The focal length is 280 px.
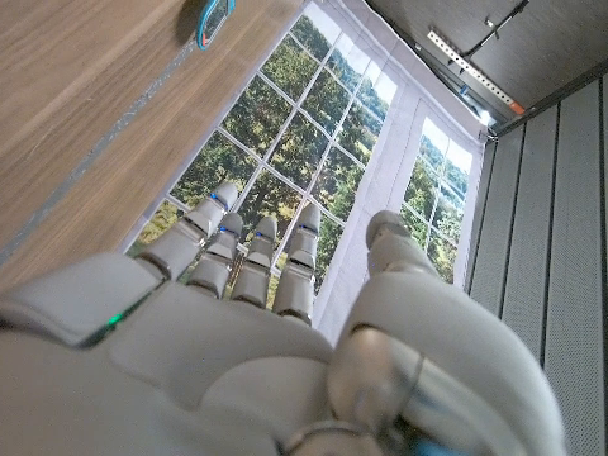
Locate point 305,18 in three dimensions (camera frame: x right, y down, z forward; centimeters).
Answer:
(-0.1, -58.6, 88.1)

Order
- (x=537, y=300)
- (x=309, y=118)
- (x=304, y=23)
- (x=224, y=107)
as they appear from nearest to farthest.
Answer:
1. (x=224, y=107)
2. (x=309, y=118)
3. (x=304, y=23)
4. (x=537, y=300)

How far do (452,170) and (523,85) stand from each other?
1499 millimetres

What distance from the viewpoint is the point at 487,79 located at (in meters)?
2.077

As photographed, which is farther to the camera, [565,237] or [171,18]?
[565,237]

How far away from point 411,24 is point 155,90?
2.156 m

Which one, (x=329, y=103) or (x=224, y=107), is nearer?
(x=224, y=107)

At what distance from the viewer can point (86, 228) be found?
13.28 inches

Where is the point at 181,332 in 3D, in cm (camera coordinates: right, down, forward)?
(-2.8, 2.2, 6.0)

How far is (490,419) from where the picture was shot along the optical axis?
5.0 centimetres

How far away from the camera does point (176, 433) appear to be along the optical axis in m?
0.046

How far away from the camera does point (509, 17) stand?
1.779 meters

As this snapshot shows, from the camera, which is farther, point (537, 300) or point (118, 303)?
point (537, 300)

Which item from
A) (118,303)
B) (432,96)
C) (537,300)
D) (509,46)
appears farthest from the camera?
(509,46)

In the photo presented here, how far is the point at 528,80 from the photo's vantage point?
2.002 m

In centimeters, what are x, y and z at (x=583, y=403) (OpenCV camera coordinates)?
(101.6, 60.1, 115.2)

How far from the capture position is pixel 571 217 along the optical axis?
1.548 m

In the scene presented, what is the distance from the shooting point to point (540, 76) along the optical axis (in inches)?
77.31

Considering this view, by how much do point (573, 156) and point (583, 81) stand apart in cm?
49.1

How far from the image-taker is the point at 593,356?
1207mm

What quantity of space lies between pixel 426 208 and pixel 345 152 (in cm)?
31.0

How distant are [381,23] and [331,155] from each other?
24.85 inches

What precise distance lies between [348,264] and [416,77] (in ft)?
2.502
